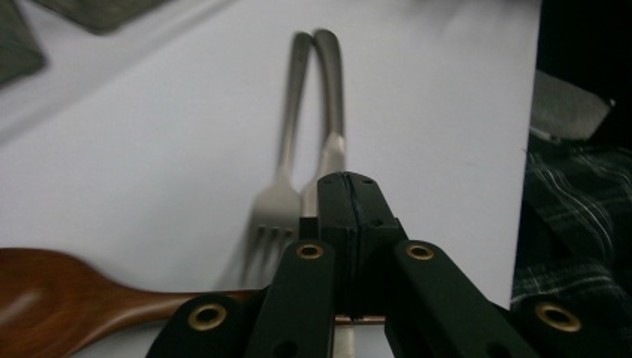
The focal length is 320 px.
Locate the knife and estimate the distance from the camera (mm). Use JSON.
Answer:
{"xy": [333, 90], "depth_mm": 201}

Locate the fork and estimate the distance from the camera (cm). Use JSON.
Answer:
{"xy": [276, 202], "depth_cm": 15.1}

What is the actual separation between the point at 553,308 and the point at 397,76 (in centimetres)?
19.6

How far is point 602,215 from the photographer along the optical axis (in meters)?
0.257

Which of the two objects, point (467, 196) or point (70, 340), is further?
point (467, 196)

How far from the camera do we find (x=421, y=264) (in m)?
0.068

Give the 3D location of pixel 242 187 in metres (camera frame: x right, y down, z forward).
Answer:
(-0.035, 0.004, 0.154)

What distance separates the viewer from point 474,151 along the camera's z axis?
0.645 feet

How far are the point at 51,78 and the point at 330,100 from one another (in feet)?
0.502

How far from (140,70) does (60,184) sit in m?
0.082

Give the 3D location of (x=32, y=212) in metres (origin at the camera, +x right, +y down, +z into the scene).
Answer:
(-0.115, 0.013, 0.130)

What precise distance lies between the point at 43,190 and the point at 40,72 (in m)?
0.080

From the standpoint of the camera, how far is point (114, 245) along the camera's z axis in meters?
0.128

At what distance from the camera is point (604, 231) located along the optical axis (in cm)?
25.1

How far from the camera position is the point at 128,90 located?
17.8cm

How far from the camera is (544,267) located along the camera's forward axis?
23.8 cm

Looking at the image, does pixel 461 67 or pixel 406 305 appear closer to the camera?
pixel 406 305

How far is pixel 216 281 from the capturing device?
127 mm
